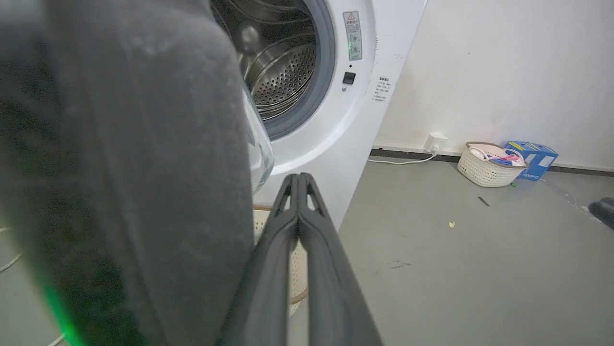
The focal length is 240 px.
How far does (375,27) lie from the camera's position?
15.58 inches

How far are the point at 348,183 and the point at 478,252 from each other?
592mm

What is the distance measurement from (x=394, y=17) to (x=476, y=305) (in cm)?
74.9

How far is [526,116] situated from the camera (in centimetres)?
123.9

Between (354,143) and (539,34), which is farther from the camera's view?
(539,34)

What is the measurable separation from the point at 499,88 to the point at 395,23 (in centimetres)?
108.2

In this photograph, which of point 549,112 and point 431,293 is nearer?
point 431,293

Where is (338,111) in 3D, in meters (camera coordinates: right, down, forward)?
(0.071, -0.116, 0.494)

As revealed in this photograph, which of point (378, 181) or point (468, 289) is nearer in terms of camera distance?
point (468, 289)

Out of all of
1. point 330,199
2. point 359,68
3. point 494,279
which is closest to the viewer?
point 359,68

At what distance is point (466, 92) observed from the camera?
109.7cm

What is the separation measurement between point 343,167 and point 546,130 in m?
1.572

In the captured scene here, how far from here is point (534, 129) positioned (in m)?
1.303

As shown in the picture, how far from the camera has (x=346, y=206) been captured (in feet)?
2.102

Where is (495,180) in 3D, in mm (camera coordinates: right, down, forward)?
(970, 66, 1162)

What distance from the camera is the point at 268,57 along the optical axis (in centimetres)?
76.8

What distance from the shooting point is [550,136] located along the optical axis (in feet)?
4.481

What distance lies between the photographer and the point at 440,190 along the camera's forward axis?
1.076 metres

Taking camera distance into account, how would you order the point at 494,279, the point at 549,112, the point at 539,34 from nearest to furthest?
1. the point at 494,279
2. the point at 539,34
3. the point at 549,112

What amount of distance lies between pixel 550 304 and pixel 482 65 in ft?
3.128

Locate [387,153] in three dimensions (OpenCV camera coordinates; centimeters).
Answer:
(43.1, -7.3, 121.8)

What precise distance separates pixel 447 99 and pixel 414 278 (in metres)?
0.858

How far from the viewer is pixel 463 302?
0.628 metres
